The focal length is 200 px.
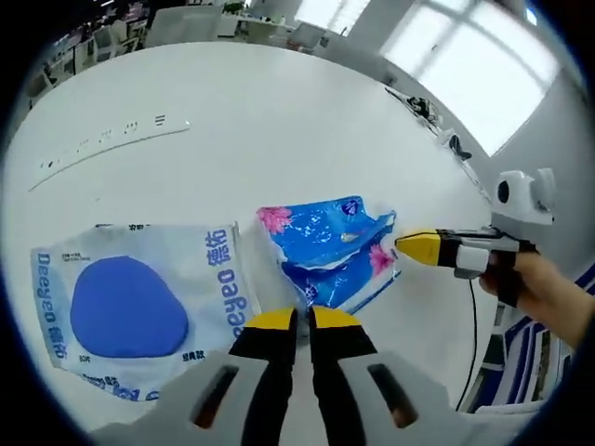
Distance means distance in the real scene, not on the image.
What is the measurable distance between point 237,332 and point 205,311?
25 millimetres

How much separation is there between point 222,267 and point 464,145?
2.10m

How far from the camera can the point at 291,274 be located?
0.418 feet

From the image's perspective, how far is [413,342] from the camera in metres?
0.16

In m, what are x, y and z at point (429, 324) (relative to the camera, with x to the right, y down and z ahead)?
(0.157, 0.129, 0.181)

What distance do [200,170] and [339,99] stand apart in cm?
38.4

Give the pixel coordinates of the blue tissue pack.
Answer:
(327, 247)

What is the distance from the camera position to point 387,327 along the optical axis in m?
0.16

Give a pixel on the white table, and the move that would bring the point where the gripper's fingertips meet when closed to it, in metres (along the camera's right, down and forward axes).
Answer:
(279, 121), offset (-0.032, -0.193, 0.131)

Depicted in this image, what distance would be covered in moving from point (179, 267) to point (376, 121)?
1.637 ft

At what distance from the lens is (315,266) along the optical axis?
0.435 ft

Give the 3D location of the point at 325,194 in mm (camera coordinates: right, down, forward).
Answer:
(24, -29, 214)

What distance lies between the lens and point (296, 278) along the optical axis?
5.04 inches

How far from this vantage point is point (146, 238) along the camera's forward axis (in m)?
0.11

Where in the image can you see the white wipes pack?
(139,302)

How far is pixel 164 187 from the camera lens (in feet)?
0.47

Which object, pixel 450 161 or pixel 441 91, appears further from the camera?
pixel 441 91

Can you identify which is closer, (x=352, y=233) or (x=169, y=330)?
(x=169, y=330)

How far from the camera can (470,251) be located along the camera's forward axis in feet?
0.41

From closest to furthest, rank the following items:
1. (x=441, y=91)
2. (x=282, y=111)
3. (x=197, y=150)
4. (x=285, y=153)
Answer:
1. (x=197, y=150)
2. (x=285, y=153)
3. (x=282, y=111)
4. (x=441, y=91)
